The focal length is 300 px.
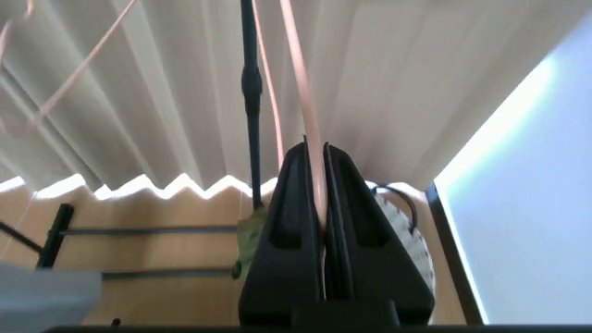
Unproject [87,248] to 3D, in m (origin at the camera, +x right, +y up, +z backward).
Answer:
(-0.711, -0.272, -1.017)

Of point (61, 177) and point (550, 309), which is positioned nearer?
point (550, 309)

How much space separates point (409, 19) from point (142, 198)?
3.458ft

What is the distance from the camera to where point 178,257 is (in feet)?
3.392

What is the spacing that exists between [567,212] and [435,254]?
0.507m

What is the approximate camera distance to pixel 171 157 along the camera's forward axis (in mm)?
1082

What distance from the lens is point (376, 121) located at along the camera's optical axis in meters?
1.004

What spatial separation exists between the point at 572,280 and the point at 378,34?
0.761 meters

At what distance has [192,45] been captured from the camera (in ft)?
2.374

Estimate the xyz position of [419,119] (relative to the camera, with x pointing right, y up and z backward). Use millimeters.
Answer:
(415, 164, -996)

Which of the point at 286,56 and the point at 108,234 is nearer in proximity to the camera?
the point at 286,56

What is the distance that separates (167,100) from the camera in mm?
868

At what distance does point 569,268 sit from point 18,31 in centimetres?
135.4

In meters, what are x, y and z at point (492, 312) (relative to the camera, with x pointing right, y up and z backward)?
(0.636, -0.461, -0.957)

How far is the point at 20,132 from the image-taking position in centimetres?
85.0

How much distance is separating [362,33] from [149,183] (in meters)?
0.928

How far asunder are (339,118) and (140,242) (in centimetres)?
81.3

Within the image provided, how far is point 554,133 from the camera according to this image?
0.733 metres

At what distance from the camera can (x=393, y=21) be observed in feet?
2.385

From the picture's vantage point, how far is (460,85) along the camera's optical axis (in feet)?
2.859

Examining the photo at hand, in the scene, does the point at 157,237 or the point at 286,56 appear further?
the point at 157,237
